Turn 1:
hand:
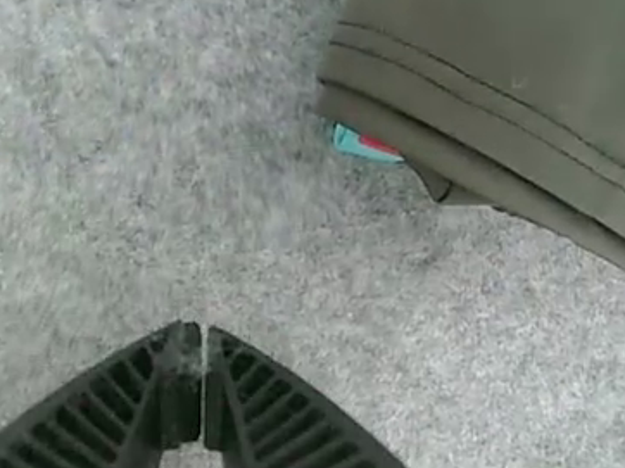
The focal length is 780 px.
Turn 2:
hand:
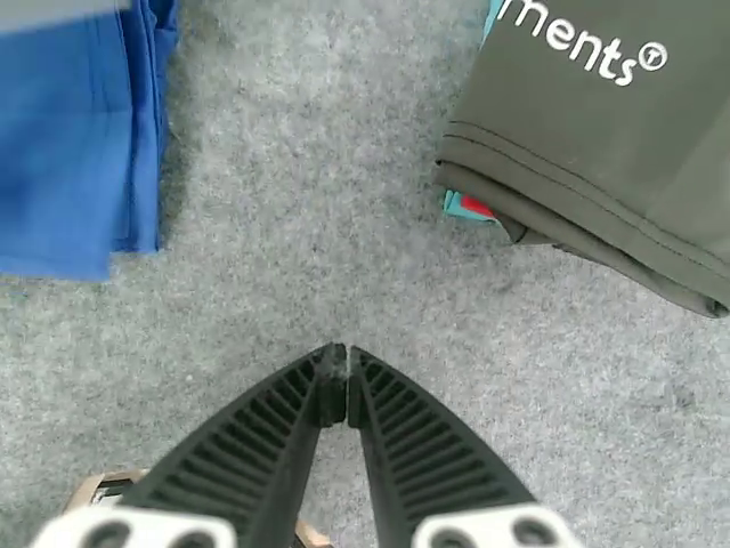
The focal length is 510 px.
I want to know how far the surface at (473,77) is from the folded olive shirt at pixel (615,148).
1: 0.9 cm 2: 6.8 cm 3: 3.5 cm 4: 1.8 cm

2

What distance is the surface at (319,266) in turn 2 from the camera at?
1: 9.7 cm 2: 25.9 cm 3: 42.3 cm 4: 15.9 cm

2

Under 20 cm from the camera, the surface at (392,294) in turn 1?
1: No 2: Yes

1

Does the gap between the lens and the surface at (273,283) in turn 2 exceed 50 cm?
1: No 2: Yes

1

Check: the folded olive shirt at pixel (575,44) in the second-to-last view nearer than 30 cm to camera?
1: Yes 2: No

1

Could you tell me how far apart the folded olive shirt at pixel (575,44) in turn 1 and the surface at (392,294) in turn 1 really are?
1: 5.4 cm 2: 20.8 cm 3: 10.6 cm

3

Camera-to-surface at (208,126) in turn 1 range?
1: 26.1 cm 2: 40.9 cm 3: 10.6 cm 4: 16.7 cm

1

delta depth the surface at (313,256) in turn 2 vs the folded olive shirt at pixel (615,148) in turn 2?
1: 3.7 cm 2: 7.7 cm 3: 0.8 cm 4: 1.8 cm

1

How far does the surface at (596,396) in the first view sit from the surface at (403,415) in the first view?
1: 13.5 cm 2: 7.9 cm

2

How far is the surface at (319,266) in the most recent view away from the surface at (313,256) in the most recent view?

0.6 cm

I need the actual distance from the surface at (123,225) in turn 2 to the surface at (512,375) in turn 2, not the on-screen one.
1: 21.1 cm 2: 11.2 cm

1

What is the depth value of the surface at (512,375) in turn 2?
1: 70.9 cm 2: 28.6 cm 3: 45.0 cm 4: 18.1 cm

2

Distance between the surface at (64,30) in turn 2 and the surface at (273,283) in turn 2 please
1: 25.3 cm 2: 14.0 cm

2

